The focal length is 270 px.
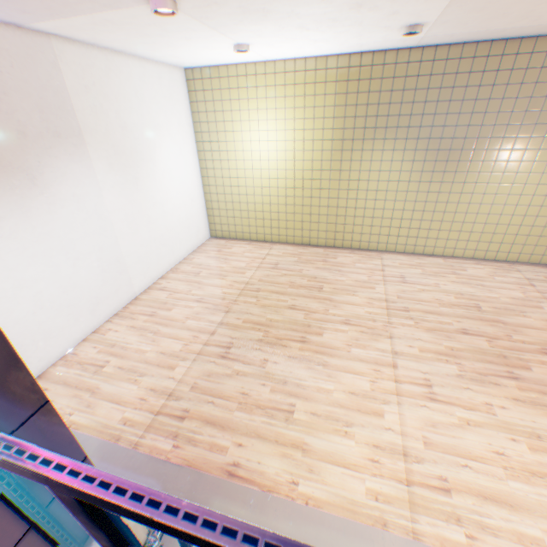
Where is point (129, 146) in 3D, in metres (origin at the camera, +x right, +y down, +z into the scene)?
(-2.81, -2.47, 5.33)

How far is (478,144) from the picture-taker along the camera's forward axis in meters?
5.83

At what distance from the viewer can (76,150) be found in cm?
434

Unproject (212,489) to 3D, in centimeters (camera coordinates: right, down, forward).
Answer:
(-63, 222, 281)

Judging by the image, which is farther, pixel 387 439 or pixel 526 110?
pixel 526 110

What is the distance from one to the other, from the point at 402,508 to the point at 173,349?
143 inches

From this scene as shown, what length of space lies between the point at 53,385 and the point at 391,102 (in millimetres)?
8076

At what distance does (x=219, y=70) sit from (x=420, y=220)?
20.0 feet

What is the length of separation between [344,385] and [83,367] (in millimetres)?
4008

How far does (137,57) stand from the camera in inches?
208

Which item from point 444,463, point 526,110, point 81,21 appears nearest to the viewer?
point 444,463

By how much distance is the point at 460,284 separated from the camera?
6.01 meters

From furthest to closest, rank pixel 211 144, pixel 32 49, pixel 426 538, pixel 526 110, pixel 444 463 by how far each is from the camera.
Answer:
1. pixel 211 144
2. pixel 526 110
3. pixel 32 49
4. pixel 444 463
5. pixel 426 538

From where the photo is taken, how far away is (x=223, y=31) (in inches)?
154

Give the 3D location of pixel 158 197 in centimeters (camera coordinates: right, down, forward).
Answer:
(-264, -176, 628)

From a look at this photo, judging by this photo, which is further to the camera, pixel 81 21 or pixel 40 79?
pixel 40 79

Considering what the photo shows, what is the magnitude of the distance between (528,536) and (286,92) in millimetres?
7852

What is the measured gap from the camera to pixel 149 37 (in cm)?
405

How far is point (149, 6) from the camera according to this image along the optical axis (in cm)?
298

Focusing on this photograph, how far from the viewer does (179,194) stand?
700 centimetres

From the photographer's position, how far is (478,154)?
5.91 metres

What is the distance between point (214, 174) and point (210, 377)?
5.77 m

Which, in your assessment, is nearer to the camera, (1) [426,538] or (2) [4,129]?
(1) [426,538]
